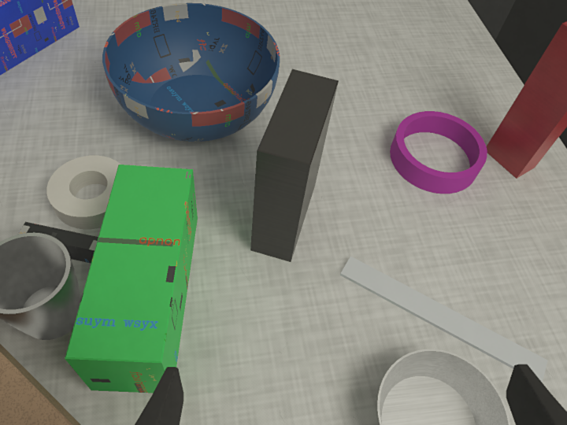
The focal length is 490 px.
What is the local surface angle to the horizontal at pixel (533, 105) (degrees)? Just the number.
90
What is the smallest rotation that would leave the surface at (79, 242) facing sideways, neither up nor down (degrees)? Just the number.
90
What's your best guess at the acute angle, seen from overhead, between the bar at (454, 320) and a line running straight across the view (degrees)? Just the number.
30
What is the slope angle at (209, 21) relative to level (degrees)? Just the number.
82
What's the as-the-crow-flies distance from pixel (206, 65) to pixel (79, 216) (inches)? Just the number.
9
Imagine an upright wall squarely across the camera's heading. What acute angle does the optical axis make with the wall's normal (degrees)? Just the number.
54
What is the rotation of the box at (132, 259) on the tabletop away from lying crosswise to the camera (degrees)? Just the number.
89
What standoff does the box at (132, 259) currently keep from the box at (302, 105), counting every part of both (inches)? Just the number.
2
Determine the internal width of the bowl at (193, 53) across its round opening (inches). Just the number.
6
